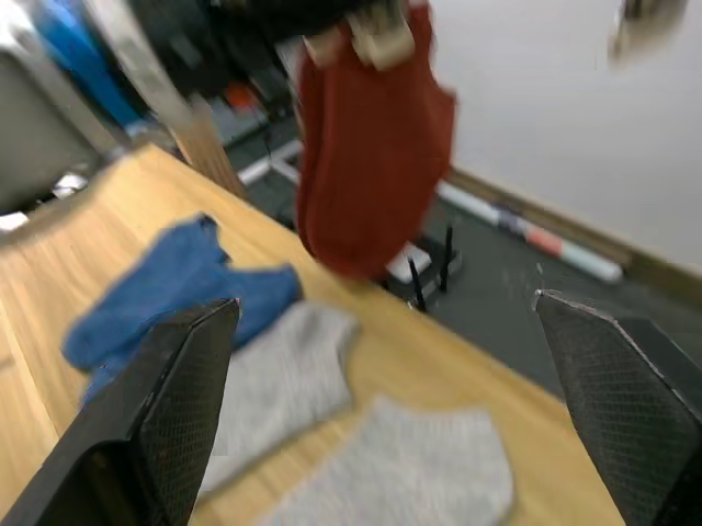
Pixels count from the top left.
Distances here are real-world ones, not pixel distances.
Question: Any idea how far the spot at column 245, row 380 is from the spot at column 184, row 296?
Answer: 10 cm

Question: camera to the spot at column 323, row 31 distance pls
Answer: 18 cm

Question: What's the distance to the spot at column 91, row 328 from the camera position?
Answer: 38 cm

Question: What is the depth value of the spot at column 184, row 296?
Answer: 37 cm

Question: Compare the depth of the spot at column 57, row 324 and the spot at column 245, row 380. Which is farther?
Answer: the spot at column 57, row 324

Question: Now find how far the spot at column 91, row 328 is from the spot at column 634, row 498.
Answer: 42 cm

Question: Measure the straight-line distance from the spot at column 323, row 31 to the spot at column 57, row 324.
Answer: 41 cm

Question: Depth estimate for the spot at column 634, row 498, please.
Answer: 7 cm

